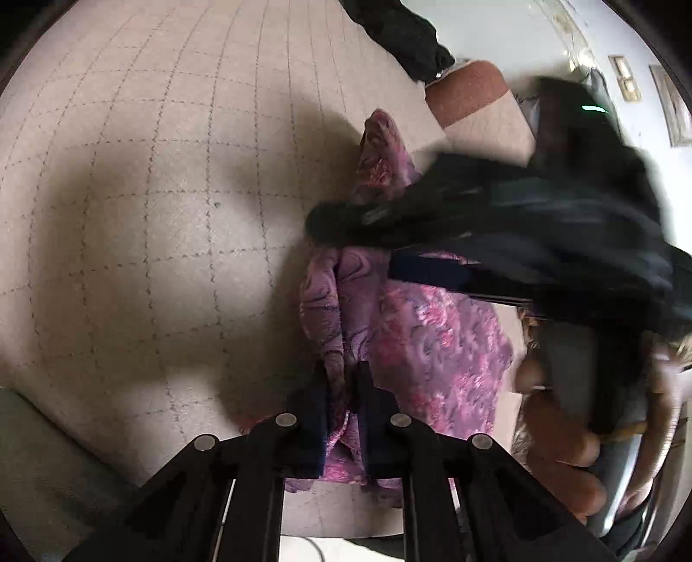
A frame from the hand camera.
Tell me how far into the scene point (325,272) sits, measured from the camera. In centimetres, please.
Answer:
13.3cm
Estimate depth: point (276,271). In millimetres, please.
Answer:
127mm
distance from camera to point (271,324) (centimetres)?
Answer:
12.1cm
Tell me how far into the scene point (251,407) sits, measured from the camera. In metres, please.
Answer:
0.107m
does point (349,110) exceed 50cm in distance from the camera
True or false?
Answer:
false
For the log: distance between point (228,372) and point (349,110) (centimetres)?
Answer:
22.8cm
